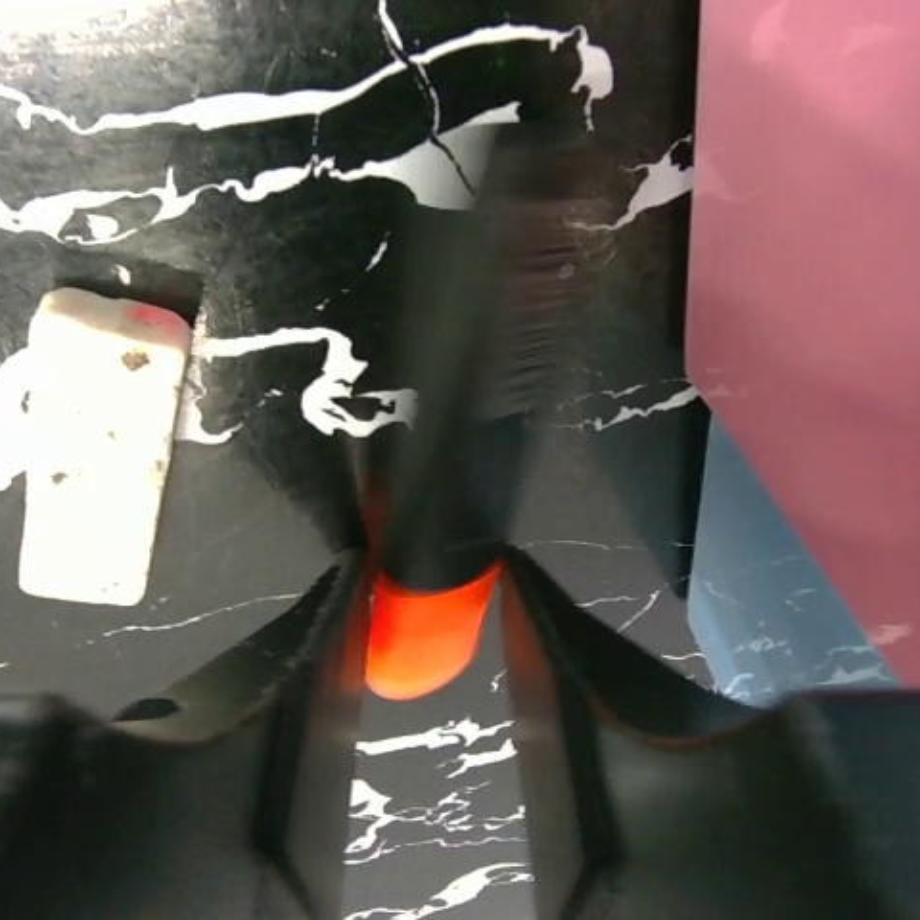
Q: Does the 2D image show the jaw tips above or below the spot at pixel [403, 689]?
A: above
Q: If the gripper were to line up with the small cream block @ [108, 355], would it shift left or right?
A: left
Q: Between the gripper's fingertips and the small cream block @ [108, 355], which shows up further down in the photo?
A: the gripper's fingertips
